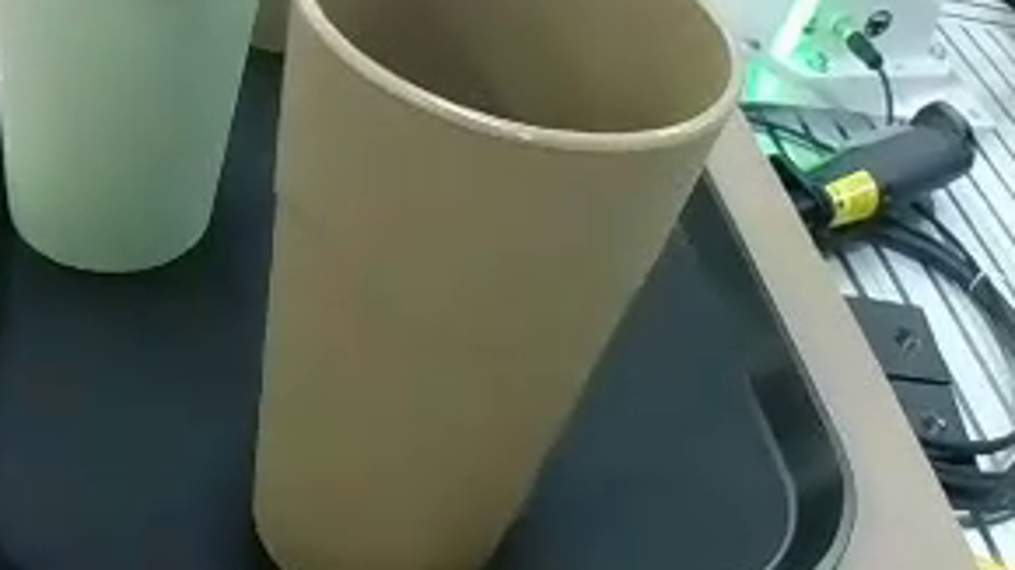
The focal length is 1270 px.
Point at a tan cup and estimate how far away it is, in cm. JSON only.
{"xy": [425, 250], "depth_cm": 21.6}
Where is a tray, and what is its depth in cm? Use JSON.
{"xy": [89, 431], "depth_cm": 33.4}
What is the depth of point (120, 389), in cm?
34.7
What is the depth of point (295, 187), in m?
0.234
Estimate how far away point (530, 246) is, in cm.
21.2
